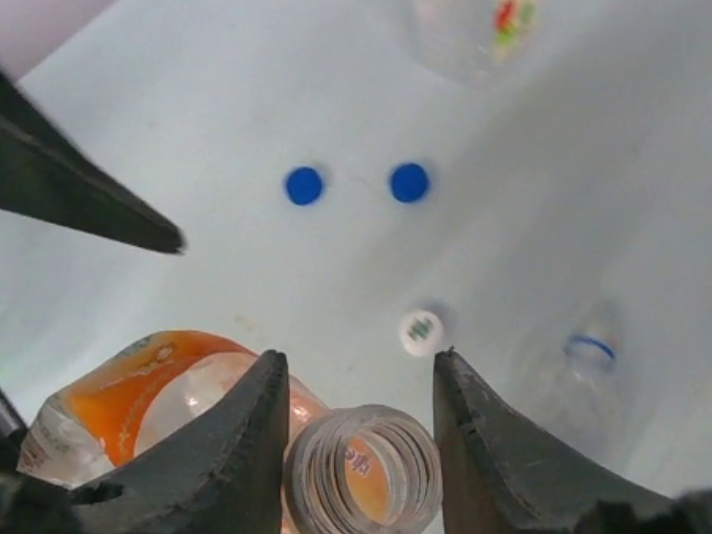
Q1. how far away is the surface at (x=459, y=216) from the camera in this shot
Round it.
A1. 20 in, roughly.

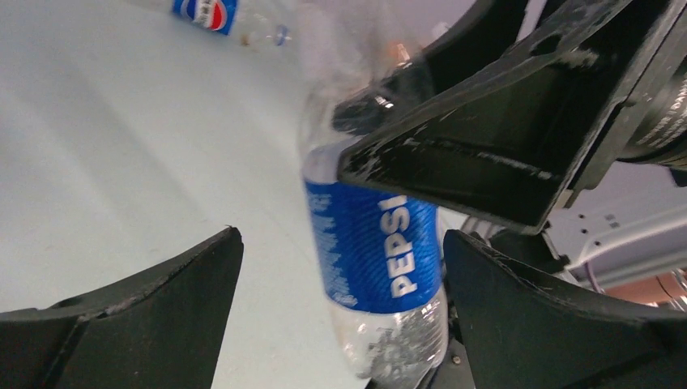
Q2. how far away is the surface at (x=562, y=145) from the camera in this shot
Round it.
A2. 5 in, roughly.

